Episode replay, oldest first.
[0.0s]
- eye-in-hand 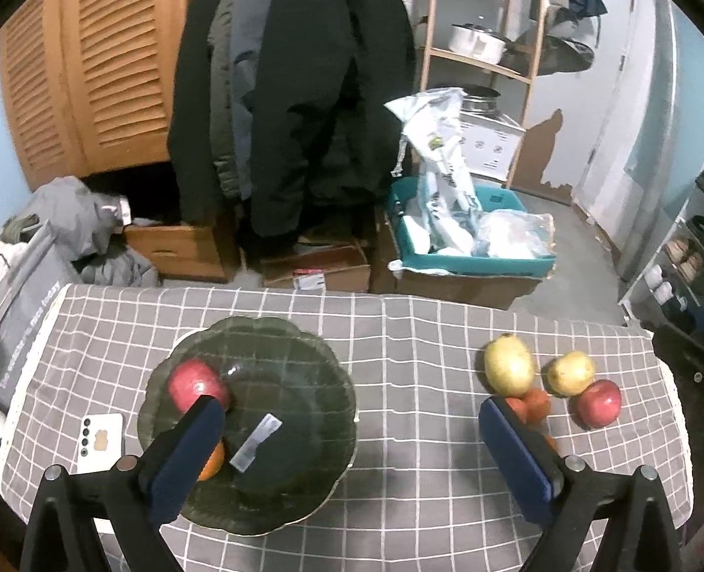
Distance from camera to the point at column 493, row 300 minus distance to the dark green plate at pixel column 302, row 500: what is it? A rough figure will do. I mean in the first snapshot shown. 42 centimetres
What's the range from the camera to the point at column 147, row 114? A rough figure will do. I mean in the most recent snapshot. 51 centimetres
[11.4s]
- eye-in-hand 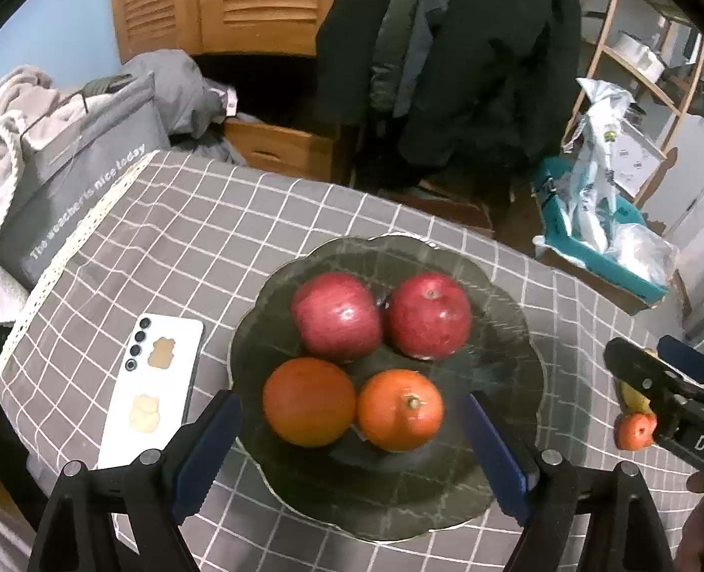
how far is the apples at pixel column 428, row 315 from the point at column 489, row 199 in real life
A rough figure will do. 66 centimetres
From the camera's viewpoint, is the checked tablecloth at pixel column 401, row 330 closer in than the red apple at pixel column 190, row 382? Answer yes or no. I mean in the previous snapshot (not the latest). No
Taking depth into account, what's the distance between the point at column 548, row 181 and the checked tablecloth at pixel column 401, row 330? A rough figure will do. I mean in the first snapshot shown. 176 centimetres
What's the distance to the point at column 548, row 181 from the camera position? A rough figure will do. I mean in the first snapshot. 153 centimetres
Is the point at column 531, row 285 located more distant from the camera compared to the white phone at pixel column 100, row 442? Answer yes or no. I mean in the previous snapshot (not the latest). Yes
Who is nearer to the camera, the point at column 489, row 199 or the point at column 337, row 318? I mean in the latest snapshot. The point at column 337, row 318
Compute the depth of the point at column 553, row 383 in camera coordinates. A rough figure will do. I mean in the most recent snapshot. 24 centimetres
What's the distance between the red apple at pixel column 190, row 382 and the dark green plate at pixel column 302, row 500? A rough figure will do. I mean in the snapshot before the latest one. 16 centimetres
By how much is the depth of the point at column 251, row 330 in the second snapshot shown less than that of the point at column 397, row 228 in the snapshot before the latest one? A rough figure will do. 38 centimetres
